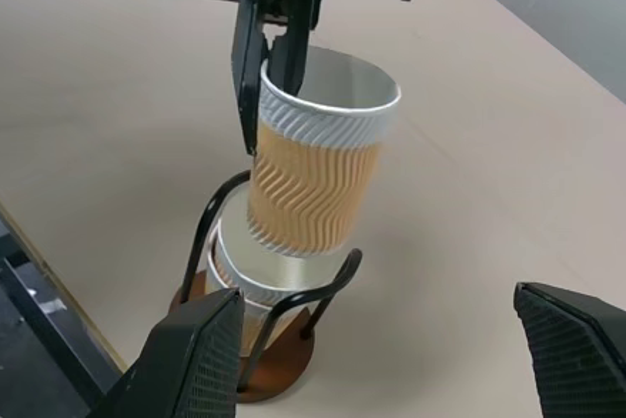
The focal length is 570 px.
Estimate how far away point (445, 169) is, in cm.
58.5
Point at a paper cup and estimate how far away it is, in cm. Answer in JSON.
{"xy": [311, 171], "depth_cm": 25.1}
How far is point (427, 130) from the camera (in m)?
0.612
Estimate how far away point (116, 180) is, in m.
0.441
